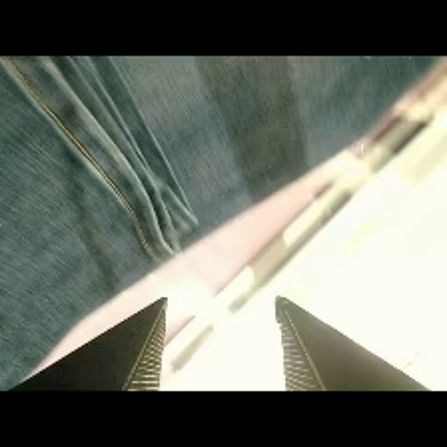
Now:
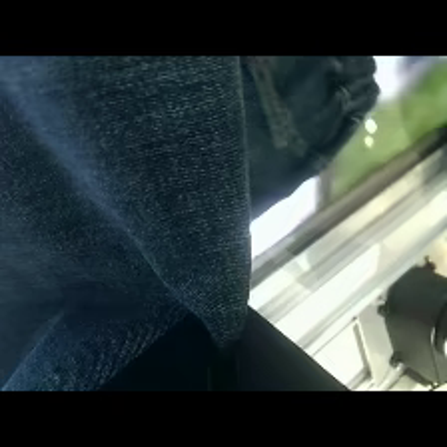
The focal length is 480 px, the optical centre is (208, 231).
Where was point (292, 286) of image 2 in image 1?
[399, 189]
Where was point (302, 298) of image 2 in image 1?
[409, 200]
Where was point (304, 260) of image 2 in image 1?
[413, 156]
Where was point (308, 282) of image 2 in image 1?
[416, 180]
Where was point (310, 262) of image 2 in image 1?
[420, 156]
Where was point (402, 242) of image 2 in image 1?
out of view
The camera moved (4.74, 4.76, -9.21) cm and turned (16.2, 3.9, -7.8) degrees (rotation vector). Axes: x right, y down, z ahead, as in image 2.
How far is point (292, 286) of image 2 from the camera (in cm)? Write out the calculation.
Same point in image 1: (399, 189)
Lens distortion: small
Without the rotation = (399, 189) rotated by (-16.2, -3.9, 7.8) degrees = (360, 349)
Shift in x = 360 - 292 = 68 px
Pixels from centre = 360 - 208 = 152 px
Depth = (focal length * move right - pixels from centre * move ahead) / shift = (480 * 4.74 - 152 * (-9.21)) / 68 = (2275.2 - (-1399.92)) / 68 = 3675.12 / 68 = 54.0 cm
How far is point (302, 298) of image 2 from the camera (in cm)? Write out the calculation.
Same point in image 1: (409, 200)
Lens distortion: small
Without the rotation = (409, 200) rotated by (-16.2, -3.9, 7.8) degrees = (370, 362)
Shift in x = 370 - 302 = 68 px
Pixels from centre = 370 - 208 = 162 px
Depth = (focal length * move right - pixels from centre * move ahead) / shift = (480 * 4.74 - 162 * (-9.21)) / 68 = (2275.2 - (-1492.02)) / 68 = 3767.22 / 68 = 55.4 cm
